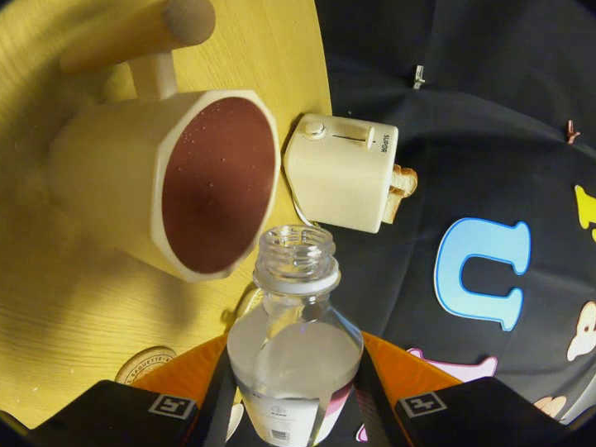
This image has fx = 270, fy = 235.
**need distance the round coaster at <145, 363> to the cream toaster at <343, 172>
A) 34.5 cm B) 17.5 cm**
A

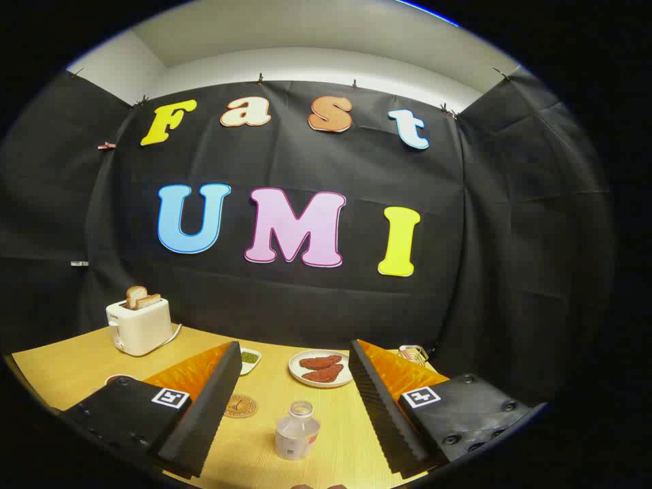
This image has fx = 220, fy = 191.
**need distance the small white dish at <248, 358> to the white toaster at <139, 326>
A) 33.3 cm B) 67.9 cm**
A

